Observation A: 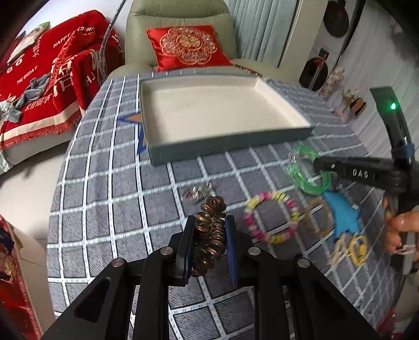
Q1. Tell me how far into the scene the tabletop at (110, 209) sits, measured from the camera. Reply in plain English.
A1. Maybe 6.0 in.

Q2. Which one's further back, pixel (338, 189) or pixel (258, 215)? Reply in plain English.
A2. Pixel (338, 189) is deeper.

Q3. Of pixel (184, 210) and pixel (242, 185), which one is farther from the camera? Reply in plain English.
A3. Pixel (242, 185) is the more distant one.

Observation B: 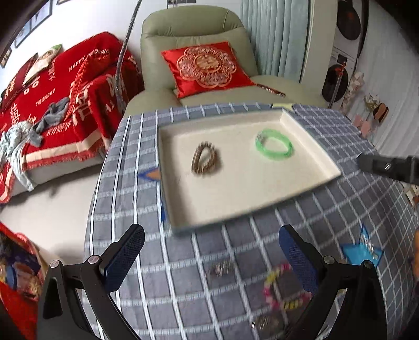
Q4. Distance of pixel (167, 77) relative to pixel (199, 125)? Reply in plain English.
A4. I get 28.4 in.

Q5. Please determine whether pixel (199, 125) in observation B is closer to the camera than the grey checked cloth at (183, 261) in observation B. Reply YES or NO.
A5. NO.

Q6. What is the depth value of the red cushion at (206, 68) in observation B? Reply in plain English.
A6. It's roughly 26.7 in from the lens.

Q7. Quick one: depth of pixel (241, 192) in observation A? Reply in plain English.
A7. 7.4 in.

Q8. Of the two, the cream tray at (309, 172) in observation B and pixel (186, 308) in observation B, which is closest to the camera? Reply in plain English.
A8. Pixel (186, 308) in observation B is closer to the camera.

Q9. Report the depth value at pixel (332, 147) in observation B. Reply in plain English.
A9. That's 12.1 in.

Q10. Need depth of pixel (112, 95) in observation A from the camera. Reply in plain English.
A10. It's 11.1 in away.

